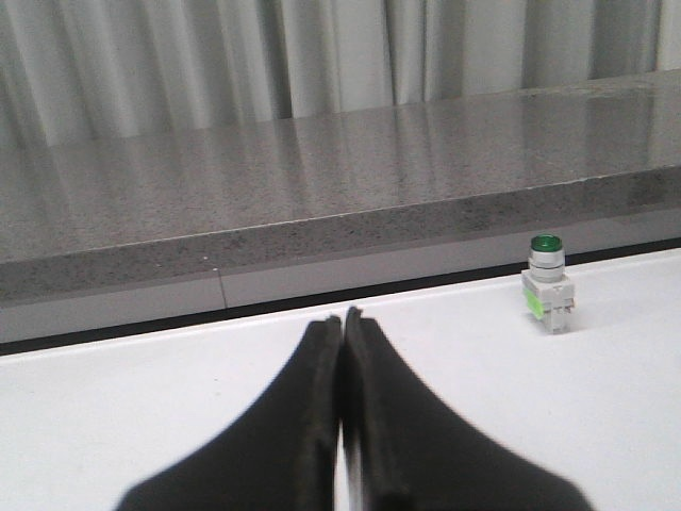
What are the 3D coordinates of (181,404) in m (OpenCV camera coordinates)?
(-0.127, 0.136, 0.416)

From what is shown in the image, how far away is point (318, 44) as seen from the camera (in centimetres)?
107.0

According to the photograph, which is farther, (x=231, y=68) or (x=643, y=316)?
(x=231, y=68)

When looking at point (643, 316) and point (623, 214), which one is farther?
point (623, 214)

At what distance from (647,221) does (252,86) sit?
30.59 inches

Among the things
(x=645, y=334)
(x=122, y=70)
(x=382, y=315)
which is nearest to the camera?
(x=645, y=334)

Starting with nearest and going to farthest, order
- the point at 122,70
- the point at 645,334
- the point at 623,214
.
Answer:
the point at 645,334 → the point at 623,214 → the point at 122,70

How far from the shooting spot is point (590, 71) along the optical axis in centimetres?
117.0

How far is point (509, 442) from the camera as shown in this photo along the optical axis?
13.58 inches

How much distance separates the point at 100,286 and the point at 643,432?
455 mm

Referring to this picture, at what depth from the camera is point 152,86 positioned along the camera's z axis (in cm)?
106.3

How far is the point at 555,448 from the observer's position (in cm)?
33.5

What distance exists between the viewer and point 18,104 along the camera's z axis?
41.18 inches

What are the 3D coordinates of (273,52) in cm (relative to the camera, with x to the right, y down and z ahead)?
(-13.6, -36.2, 105.8)

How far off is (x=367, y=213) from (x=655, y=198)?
0.968ft

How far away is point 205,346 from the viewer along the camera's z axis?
488 millimetres

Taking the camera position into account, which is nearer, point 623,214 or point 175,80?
point 623,214

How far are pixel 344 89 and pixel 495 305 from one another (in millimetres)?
709

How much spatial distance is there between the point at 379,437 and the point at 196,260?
0.448m

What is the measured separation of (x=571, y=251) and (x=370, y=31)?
66.7 centimetres

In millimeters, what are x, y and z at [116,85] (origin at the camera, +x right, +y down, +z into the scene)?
(-438, -284, 1024)

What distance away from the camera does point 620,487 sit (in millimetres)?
303

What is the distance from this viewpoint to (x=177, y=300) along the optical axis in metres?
0.522
